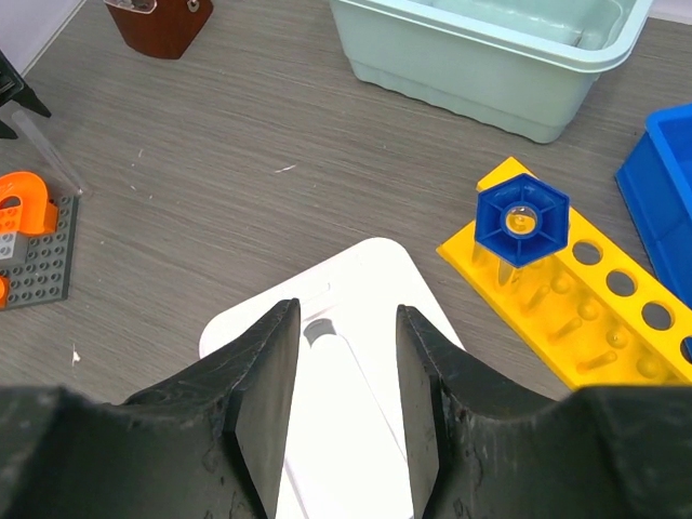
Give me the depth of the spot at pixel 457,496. It's about 6.5 centimetres away.
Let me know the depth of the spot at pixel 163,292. About 49.0 centimetres.
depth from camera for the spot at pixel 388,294 Close to 44.7 centimetres.
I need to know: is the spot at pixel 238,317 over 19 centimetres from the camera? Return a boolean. true
